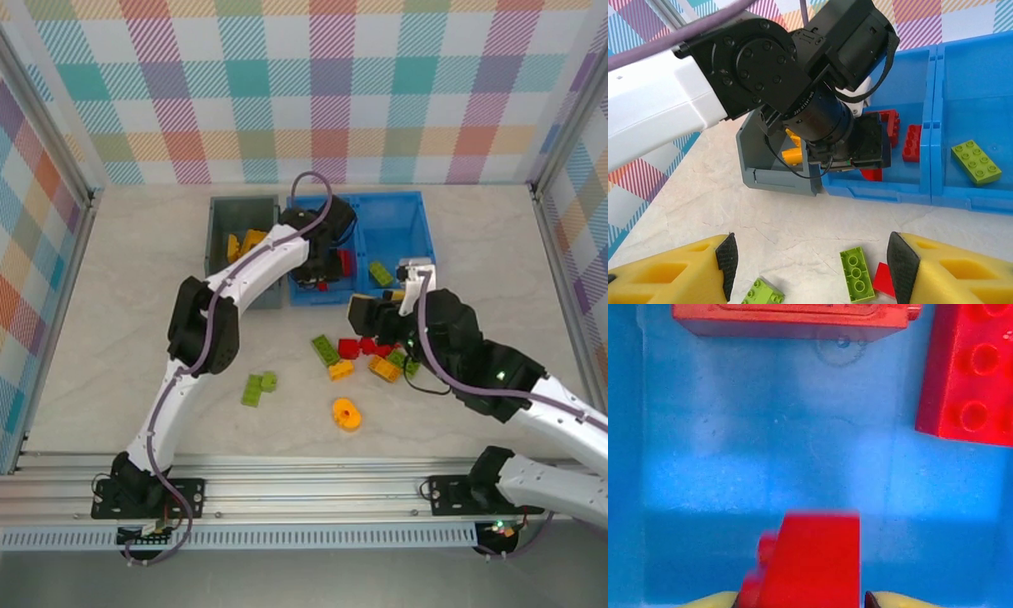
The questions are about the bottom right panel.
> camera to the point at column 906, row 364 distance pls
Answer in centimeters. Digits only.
13.3
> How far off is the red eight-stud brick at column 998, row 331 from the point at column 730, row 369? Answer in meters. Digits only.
0.081
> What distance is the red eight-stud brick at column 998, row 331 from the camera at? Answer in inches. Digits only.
4.6
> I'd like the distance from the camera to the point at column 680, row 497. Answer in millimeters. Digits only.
133
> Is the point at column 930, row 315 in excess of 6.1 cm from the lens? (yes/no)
yes
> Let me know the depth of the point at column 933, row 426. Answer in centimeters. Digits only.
12.4
